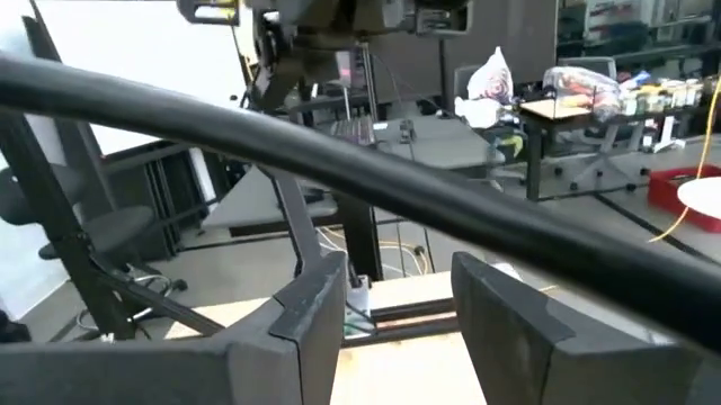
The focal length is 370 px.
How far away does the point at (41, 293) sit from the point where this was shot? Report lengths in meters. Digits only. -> 2.453
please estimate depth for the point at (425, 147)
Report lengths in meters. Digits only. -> 1.005
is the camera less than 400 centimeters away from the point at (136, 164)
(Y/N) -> Y
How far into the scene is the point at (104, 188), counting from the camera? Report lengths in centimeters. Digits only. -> 220.1
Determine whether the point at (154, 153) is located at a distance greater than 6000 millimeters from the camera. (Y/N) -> N
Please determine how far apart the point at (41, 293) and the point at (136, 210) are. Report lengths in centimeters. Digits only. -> 125.5
